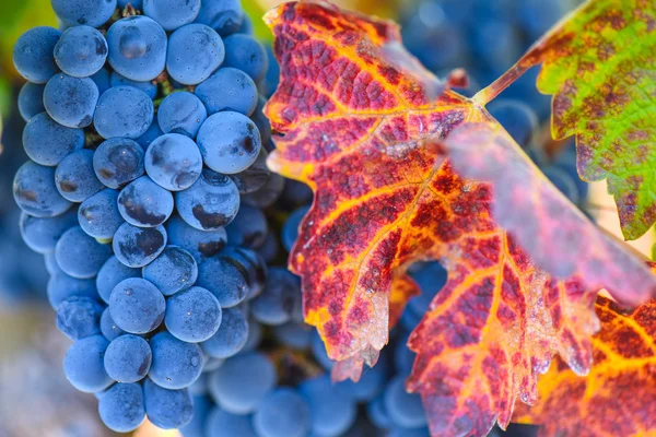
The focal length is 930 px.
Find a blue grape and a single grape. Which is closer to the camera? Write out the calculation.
Blue grape: at (243, 382), depth ~ 23.0 cm
Single grape: at (137, 48), depth ~ 19.1 cm
Depths: 19.1 < 23.0
Answer: single grape
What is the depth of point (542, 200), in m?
0.165
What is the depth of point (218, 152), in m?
0.191
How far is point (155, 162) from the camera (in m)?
0.189
